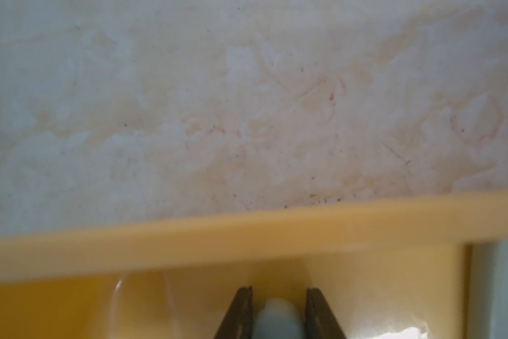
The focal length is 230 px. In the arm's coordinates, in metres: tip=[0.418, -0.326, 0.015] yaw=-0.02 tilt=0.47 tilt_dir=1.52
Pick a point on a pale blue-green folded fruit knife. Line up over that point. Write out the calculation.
Pale blue-green folded fruit knife: pixel (279, 332)
Going straight down, the gripper lands at: (268, 288)
Offset right in the picture ~ 0.003 m
Offset up in the picture ~ -0.005 m
Picture right, in the arm's axes = (cos(yaw), sin(yaw)) = (cos(-0.02), sin(-0.02)) = (1.000, -0.020)
Picture up, in the arm's axes = (-sin(yaw), cos(yaw)) = (0.020, 1.000)
Move = offset right * picture right + offset up * picture up = 0.003 * (1.000, -0.020) + (-0.005) * (0.020, 1.000) = (0.003, -0.005) m
New position = tip + move = (0.418, -0.326) + (0.003, -0.005) = (0.421, -0.331) m
Distance to move = sqrt(0.003**2 + (-0.005)**2) = 0.006 m
Already lined up (within 0.02 m)? 0.006 < 0.02, so yes
